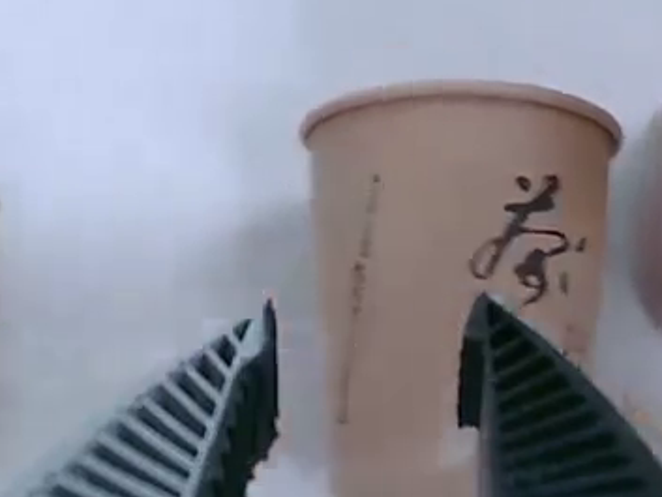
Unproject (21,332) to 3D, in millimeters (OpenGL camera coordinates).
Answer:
(-82, -22, -228)

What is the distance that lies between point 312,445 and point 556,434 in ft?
0.397

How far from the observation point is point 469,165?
0.148m

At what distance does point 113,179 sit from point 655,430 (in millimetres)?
155

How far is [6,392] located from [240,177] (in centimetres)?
8.3

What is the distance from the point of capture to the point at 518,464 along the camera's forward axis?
9.7 cm

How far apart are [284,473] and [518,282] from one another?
0.093 m

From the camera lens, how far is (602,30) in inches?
9.34

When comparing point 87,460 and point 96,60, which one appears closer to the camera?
point 87,460

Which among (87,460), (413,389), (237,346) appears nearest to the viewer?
(87,460)

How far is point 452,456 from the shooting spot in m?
0.145

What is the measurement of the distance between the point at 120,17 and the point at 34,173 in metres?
0.054

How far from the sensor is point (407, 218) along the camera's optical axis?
5.87 inches

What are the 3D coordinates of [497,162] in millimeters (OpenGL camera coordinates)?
(29, 15, -148)

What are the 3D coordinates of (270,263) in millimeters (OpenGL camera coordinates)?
(-16, -4, -227)

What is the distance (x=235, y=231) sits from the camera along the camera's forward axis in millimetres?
230

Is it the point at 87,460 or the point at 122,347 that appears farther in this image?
the point at 122,347

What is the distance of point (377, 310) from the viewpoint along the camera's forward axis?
0.150 meters

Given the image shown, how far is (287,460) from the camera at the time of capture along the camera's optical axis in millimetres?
214

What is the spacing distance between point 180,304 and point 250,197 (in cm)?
3.4

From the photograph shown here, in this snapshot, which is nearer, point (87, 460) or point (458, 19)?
point (87, 460)

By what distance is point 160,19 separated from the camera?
0.818 ft

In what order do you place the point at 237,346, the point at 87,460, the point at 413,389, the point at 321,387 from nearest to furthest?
the point at 87,460, the point at 237,346, the point at 413,389, the point at 321,387
